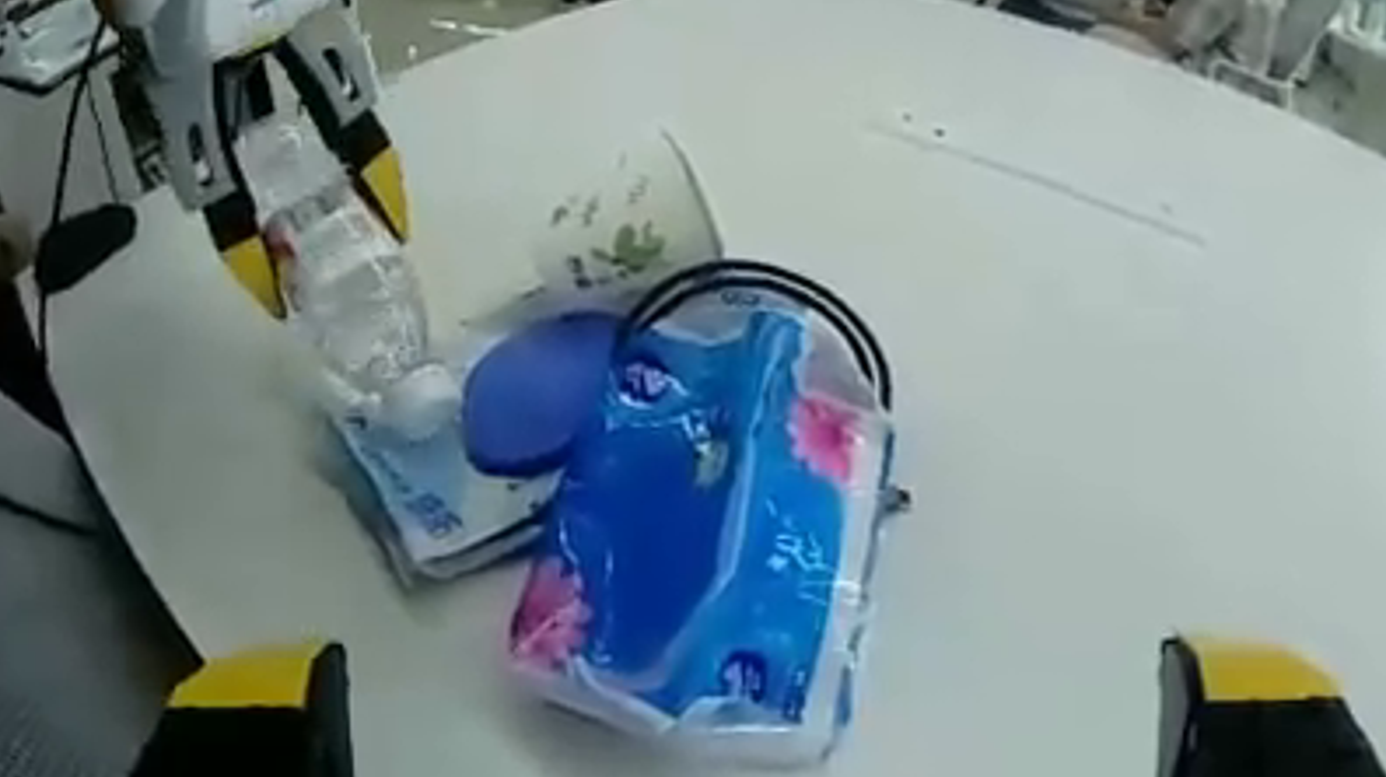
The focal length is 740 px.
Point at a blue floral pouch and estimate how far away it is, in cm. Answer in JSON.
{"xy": [691, 614], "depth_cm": 19.7}
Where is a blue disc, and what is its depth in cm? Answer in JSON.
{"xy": [530, 393], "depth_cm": 30.6}
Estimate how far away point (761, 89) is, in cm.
64.5
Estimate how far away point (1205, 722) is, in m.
0.072
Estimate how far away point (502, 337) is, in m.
0.338
